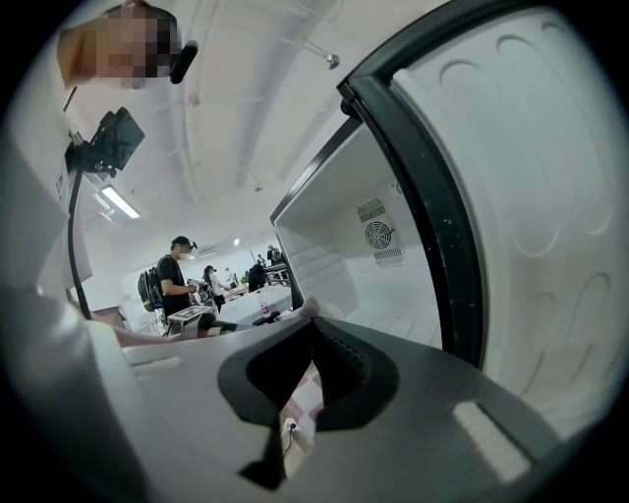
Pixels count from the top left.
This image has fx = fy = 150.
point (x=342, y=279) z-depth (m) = 0.55
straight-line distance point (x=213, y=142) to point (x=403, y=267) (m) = 3.59
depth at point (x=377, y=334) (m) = 0.08
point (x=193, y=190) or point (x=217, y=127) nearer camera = point (x=217, y=127)
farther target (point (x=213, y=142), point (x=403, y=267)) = point (x=213, y=142)
